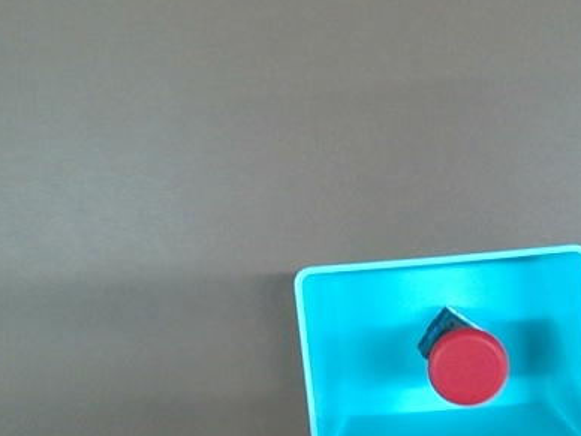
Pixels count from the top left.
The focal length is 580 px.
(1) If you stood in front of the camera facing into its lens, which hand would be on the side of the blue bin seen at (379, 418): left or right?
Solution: left
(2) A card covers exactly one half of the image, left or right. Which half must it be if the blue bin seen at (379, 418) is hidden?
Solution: right
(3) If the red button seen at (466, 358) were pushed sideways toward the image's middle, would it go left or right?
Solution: left
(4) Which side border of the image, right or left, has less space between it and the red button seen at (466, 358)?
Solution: right
